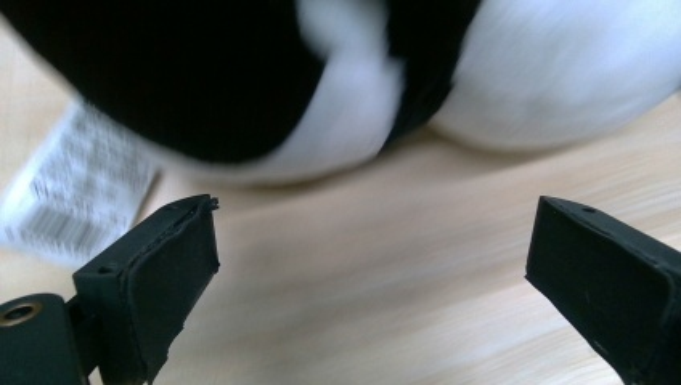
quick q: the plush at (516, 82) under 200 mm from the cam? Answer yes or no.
yes
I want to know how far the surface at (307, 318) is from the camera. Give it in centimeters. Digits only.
12.8
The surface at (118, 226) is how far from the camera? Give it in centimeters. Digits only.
12.8
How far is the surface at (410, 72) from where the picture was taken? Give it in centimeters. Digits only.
9.5
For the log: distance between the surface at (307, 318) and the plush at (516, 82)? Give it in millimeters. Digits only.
105
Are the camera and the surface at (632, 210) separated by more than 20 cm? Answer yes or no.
no
